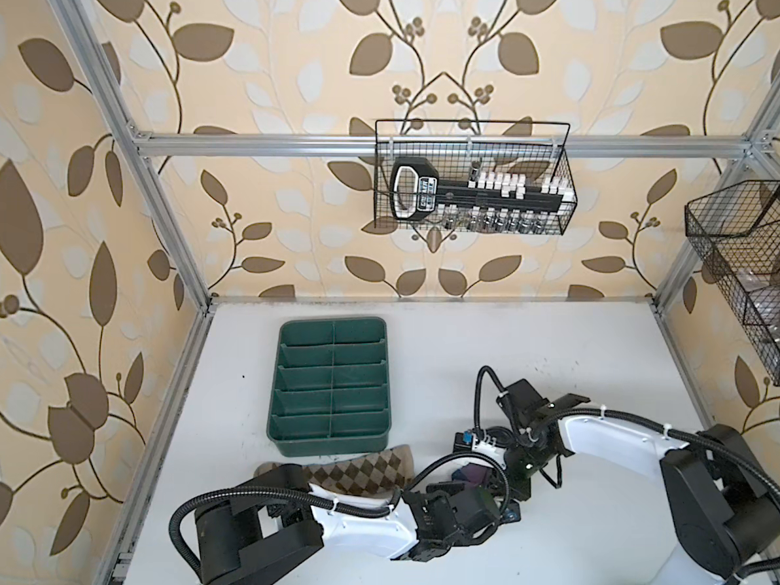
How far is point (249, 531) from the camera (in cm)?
48.1
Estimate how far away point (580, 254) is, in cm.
115.9
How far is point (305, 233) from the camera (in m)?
1.102
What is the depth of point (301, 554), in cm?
44.5
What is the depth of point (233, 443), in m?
0.980
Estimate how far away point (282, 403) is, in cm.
97.8
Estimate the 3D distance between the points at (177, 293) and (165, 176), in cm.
27.3
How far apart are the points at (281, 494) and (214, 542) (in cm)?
7.5
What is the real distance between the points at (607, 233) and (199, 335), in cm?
101.3
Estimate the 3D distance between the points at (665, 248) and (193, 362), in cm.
114.6
